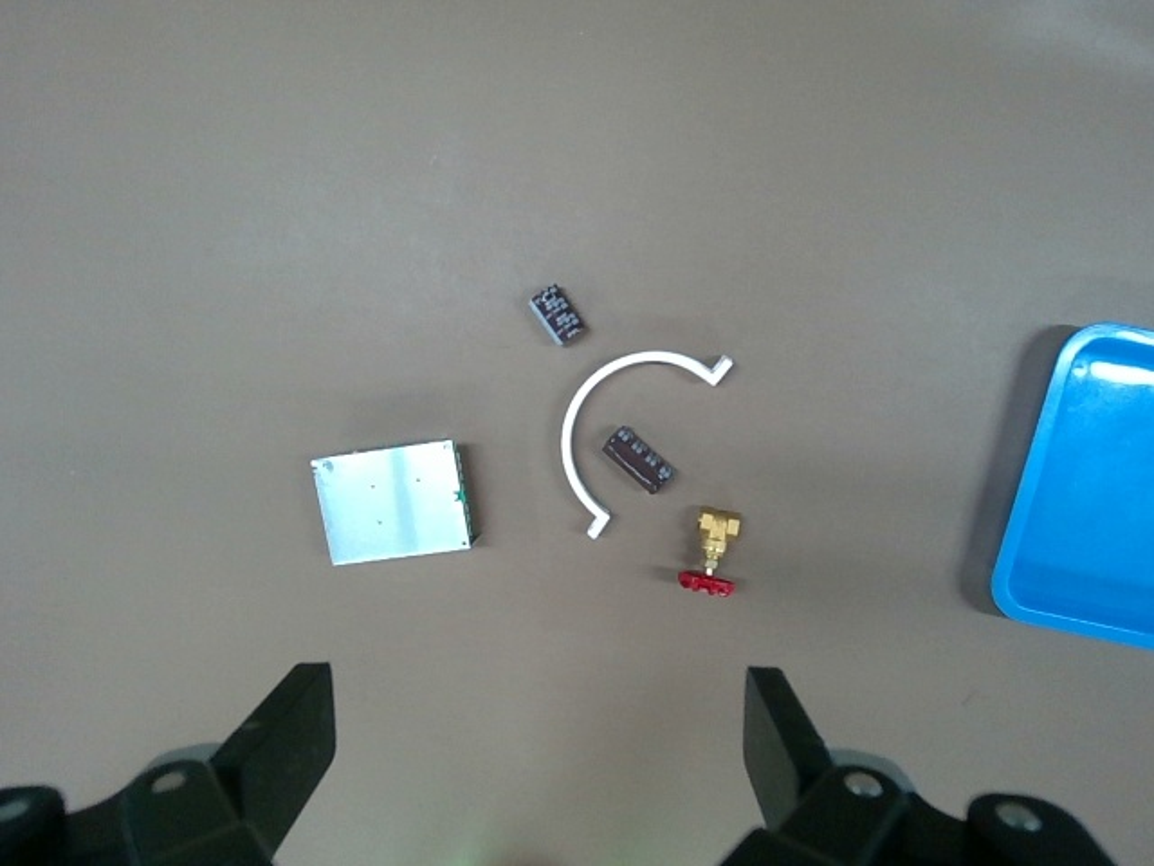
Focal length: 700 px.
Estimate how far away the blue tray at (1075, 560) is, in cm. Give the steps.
Real size ≈ 25.3 cm
Edge pixels: (1072, 338), (1072, 630)
Apparent size = 630 - 338 = 292 px
Distance from the camera = focal length * real size / apparent size = 700 * 25.3 / 292 = 60.7 cm
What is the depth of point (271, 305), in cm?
64.2
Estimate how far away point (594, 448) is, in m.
0.643
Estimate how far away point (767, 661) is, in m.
0.660
